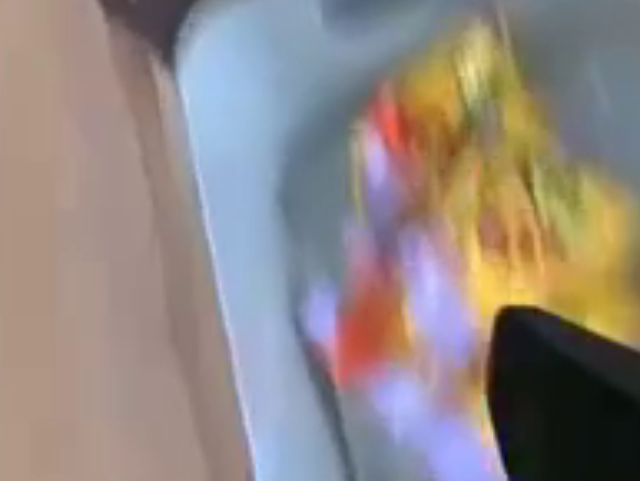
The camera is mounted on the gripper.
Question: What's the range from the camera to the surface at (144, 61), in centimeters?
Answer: About 40.8 centimeters.

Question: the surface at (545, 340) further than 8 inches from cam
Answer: No.

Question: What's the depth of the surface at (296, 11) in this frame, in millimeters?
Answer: About 311 millimeters.

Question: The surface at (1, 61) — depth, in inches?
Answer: About 16.9 inches.

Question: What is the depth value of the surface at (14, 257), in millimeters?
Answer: About 388 millimeters.

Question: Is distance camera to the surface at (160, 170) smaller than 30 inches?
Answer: Yes.

